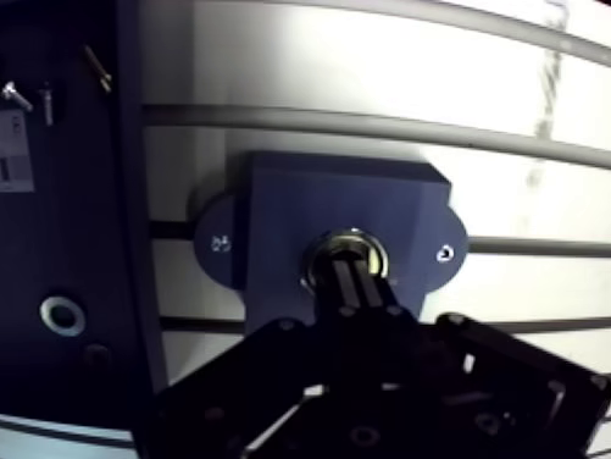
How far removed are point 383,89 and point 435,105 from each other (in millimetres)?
23

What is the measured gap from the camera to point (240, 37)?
0.531 feet

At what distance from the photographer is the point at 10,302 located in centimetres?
19.4

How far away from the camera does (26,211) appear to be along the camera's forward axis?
0.175m

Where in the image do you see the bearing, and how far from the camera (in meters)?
(343, 241), 0.172 meters

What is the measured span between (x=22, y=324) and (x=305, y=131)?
0.545 ft

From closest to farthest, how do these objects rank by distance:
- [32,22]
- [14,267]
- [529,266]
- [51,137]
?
1. [32,22]
2. [51,137]
3. [14,267]
4. [529,266]

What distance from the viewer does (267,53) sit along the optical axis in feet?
0.543

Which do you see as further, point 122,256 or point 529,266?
point 529,266

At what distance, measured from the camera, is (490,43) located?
170 millimetres

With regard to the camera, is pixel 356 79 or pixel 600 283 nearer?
pixel 356 79

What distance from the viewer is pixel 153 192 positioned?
185mm

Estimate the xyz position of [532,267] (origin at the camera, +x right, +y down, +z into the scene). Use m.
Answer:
(0.118, 0.019, 0.221)

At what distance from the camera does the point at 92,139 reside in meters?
0.166

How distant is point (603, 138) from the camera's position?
0.632 feet

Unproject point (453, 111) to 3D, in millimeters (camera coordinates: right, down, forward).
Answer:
(61, -48, 182)

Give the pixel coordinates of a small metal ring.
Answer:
(62, 314)

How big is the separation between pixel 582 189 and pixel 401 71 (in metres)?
0.113

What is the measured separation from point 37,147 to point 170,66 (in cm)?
6.3
